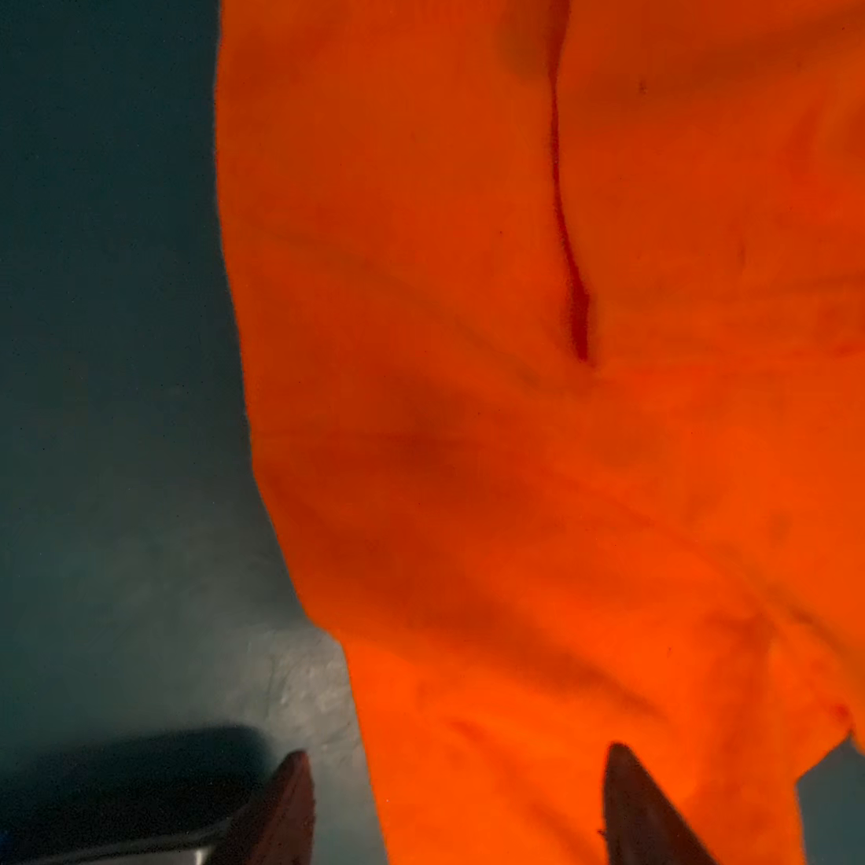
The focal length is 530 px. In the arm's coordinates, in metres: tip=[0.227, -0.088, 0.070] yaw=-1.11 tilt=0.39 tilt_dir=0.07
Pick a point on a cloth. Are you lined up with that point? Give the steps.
Cloth: pixel (690, 439)
Where the gripper would land: (425, 602)
Error right in the image ≈ 0.077 m
Error up in the image ≈ 0.043 m
Image right, in the arm's axes = (cos(yaw), sin(yaw)) = (cos(-1.11), sin(-1.11)) = (0.445, -0.896)
Image up, in the arm's axes = (-sin(yaw), cos(yaw)) = (0.896, 0.445)
Move = error right × image right + error up × image up = 0.077 × (0.445, -0.896) + 0.043 × (0.896, 0.445) = (0.073, -0.050) m
New position = tip + move = (0.227, -0.088) + (0.073, -0.050) = (0.300, -0.138) m
Distance to move = √(0.073² + (-0.050)²) = 0.088 m
Lined up (within 0.02 m)? 0.088 ≥ 0.02, so no
